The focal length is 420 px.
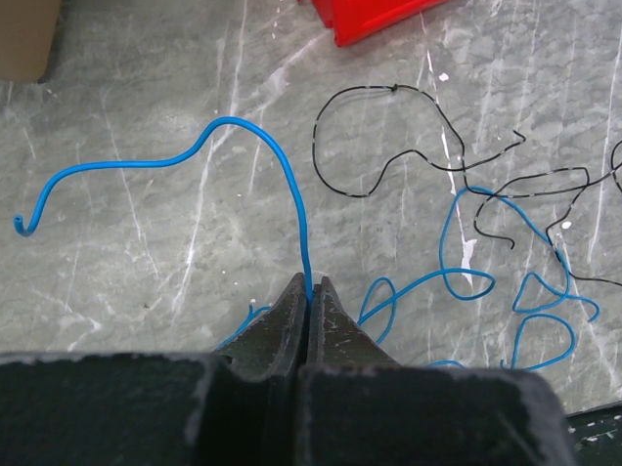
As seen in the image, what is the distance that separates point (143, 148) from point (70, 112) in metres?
0.049

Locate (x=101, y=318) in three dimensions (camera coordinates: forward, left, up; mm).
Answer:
(260, 126, -52)

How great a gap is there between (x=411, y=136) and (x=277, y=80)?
101mm

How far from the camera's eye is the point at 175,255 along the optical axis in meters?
0.269

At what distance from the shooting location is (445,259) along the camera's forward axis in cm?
28.9

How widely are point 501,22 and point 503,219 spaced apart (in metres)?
0.152

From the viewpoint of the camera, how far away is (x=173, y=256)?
0.881 feet

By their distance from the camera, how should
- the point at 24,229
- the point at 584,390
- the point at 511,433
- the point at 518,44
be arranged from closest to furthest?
the point at 511,433
the point at 24,229
the point at 584,390
the point at 518,44

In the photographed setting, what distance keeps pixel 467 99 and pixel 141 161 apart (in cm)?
23.1

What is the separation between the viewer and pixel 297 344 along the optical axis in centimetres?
8.9

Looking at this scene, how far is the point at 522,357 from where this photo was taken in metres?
0.289

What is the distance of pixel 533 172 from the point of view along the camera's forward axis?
11.99 inches

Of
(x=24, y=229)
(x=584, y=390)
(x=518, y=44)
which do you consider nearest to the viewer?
(x=24, y=229)

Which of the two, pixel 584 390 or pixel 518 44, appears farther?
pixel 518 44

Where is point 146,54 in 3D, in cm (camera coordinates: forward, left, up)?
(28.0, 10.7, 11.7)

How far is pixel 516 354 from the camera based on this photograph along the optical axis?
0.943ft

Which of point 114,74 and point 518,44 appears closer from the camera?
point 114,74

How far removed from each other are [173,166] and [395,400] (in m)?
0.266

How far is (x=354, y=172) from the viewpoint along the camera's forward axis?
0.946 feet

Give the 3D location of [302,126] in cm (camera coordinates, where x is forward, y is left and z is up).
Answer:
(28.8, 0.5, 7.2)

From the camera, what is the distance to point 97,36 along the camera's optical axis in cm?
27.7

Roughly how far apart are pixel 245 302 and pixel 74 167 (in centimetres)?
13.4
